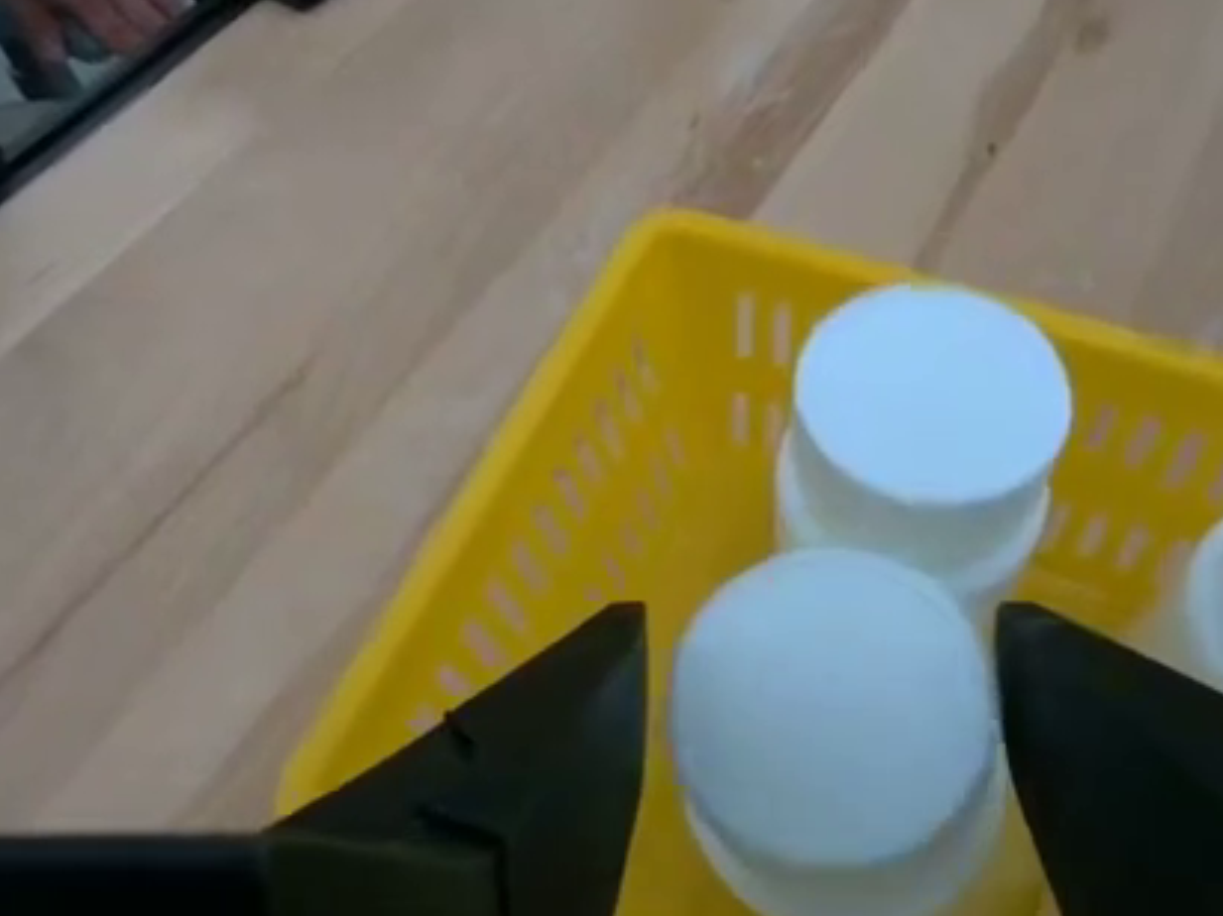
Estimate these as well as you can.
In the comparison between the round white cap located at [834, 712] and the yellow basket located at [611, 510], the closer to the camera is the round white cap.
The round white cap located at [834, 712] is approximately 0.03 meters in width.
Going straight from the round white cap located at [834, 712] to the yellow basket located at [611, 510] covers 0.08 meters.
